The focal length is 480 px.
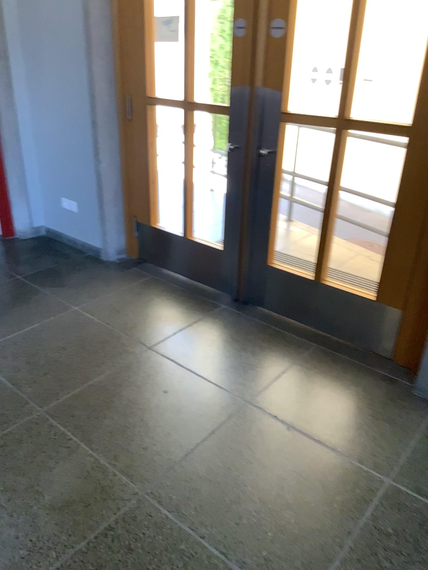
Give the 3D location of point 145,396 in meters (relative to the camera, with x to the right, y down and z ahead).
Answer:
(-0.33, 0.57, 2.30)

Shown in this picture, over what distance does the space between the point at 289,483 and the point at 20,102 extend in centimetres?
350

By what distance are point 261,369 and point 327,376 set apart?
1.15ft

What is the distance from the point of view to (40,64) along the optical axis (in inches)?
139

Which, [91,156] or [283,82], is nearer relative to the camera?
[283,82]

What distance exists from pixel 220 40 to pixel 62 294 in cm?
188

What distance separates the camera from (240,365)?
2561 millimetres

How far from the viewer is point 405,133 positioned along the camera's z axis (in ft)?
7.24

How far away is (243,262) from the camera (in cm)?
309

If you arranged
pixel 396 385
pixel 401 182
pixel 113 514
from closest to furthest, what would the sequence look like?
pixel 113 514
pixel 401 182
pixel 396 385

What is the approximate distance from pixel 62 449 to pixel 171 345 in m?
0.88

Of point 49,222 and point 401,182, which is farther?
point 49,222

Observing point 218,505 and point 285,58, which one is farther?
point 285,58

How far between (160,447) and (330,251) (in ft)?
7.90

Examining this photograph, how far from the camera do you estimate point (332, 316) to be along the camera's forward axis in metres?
2.79

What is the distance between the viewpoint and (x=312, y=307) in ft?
9.39

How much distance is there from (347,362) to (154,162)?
1868mm

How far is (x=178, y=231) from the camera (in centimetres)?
340

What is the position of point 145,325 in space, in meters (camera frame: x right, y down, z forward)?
(-0.41, 0.28, 2.89)

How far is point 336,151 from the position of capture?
2.44 meters

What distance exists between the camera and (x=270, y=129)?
2650 mm

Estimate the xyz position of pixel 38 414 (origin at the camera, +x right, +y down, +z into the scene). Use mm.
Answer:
(-798, 617, 2166)

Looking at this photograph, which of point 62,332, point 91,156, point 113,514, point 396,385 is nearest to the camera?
point 113,514
